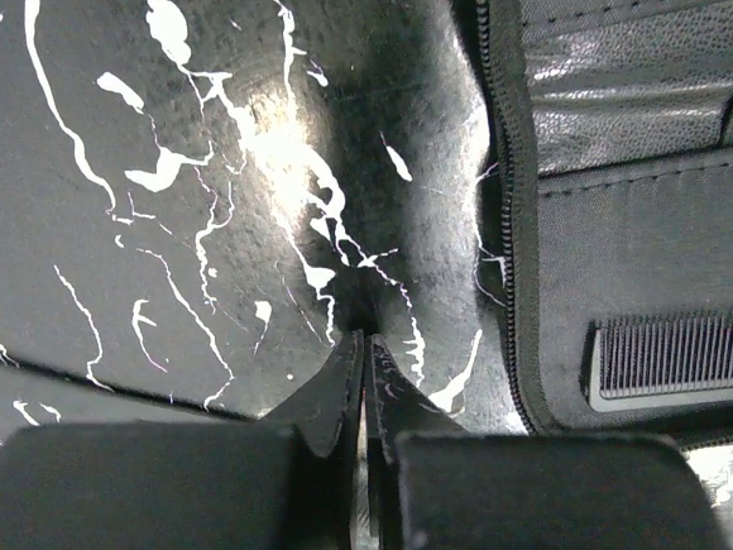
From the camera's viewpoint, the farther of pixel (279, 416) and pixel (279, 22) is pixel (279, 22).
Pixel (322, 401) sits 10 centimetres from the camera.
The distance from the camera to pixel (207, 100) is 12 centimetres.
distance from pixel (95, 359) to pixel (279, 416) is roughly 10 centimetres
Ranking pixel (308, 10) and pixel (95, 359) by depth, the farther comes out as pixel (95, 359).
